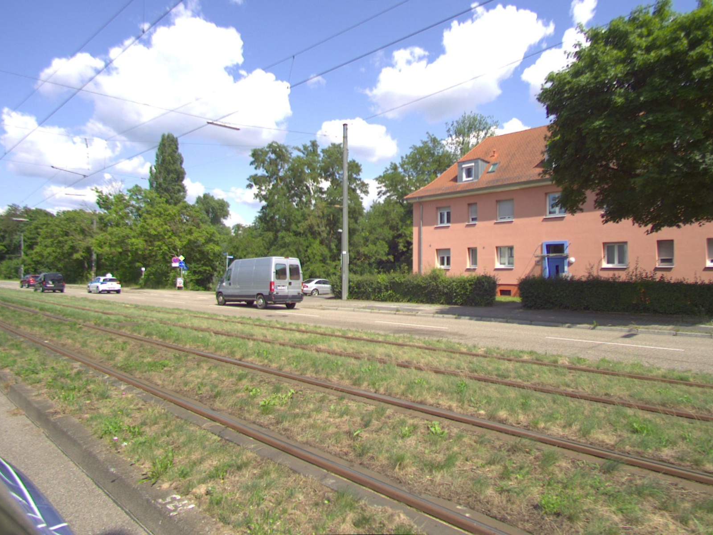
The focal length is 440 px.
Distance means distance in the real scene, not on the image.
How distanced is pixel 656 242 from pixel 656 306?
712 cm

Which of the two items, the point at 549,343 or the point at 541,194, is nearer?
the point at 549,343

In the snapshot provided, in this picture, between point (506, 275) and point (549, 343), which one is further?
point (506, 275)

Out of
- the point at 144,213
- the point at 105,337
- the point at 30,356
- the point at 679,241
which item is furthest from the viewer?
the point at 144,213

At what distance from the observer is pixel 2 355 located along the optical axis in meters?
7.06

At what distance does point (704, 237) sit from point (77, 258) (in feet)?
238

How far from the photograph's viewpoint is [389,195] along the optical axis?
5667cm

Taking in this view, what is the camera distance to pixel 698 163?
11301mm

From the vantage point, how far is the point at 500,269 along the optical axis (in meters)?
27.4

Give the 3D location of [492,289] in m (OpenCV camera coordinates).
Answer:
(6.53, 1.02, 21.04)

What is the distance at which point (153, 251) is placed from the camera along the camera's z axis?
4893cm

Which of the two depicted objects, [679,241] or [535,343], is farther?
[679,241]

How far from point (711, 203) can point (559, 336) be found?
661 cm

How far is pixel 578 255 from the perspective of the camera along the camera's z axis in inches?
951

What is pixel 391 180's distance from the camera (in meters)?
55.3

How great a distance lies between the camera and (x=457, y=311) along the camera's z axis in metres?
19.0

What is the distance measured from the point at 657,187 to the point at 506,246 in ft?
45.5

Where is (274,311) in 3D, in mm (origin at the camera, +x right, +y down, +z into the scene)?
(-3613, 1915, 19989)

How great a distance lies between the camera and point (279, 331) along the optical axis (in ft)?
33.2

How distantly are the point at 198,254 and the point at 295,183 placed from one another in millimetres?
13180

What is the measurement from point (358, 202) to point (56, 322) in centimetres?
3959

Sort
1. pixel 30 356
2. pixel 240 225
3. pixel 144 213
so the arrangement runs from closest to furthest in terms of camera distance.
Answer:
pixel 30 356
pixel 240 225
pixel 144 213

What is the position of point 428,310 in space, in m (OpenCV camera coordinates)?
(3.19, 1.88, 19.56)
